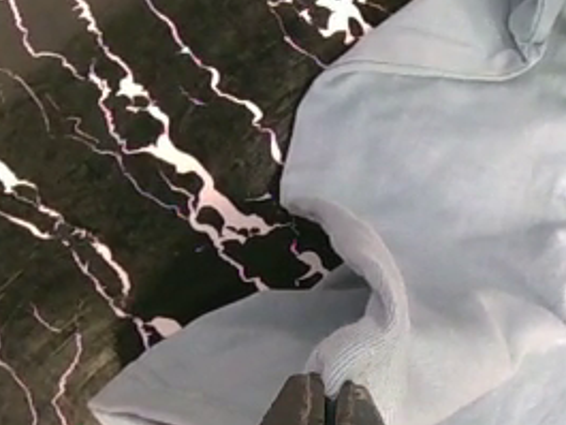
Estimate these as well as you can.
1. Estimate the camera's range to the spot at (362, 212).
approximately 37.3 centimetres
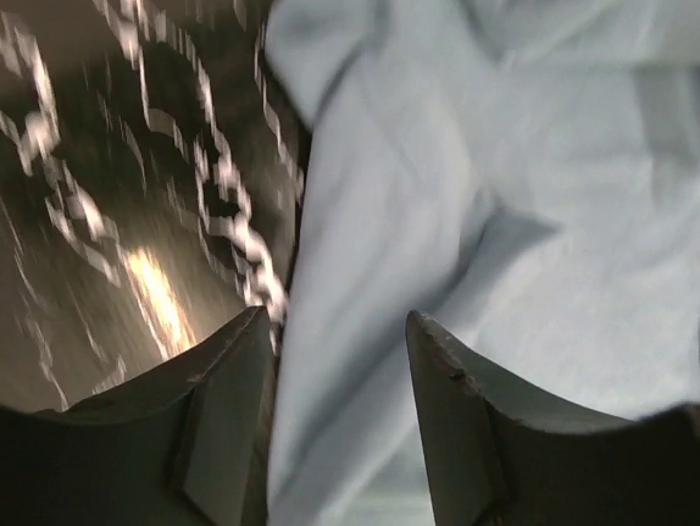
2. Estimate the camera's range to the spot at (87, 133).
approximately 20.9 centimetres
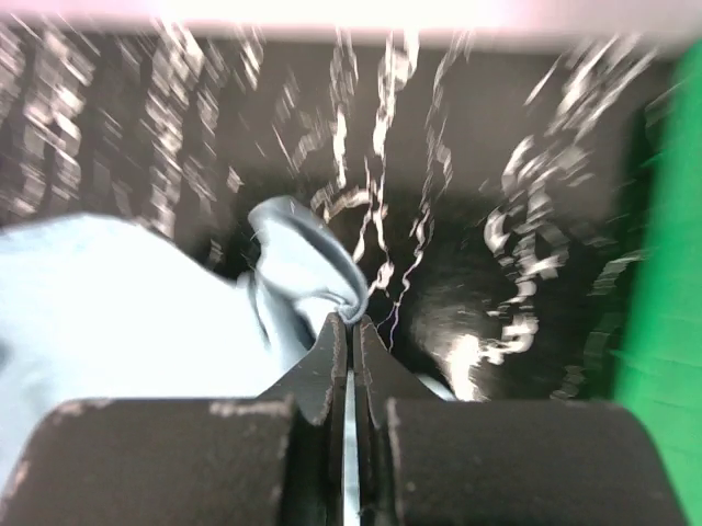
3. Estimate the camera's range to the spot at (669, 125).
approximately 28.0 centimetres
